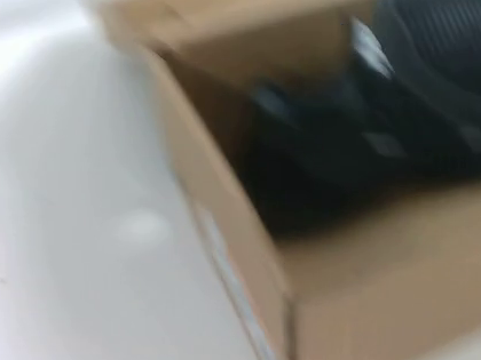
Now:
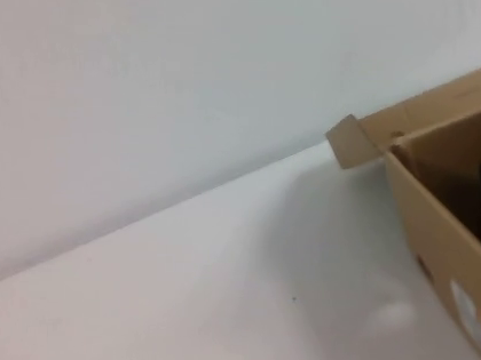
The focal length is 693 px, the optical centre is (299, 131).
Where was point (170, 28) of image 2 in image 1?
out of view
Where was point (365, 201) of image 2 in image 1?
[126, 89]
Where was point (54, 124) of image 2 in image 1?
out of view
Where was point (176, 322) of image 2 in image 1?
out of view
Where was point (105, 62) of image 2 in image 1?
out of view
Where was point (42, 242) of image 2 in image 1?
out of view
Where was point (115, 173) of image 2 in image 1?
out of view
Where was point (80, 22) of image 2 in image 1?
out of view
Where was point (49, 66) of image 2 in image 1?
out of view
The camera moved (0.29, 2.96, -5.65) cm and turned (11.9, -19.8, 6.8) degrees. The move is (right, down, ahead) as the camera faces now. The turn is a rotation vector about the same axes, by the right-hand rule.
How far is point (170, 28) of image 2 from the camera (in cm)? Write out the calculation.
Match in image 1: out of view, so can't triangulate
Depth by eye ≈ 67.0 cm
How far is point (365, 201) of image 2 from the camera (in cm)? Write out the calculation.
Match in image 1: (126, 89)
Lens distortion: small
Without the rotation = (126, 89) rotated by (-11.9, 19.8, -6.8) degrees = (374, 240)
Disparity in y = 240 - 201 = 39 px
Pixels from centre = 240 - 131 = 109 px
Depth = (focal length · move down - pixels from centre · move ahead) / disparity = (693 · 2.96 - 109 · (-5.65)) / 39 = (2051.28 - (-615.85)) / 39 = 2667.13 / 39 = 68.4 cm
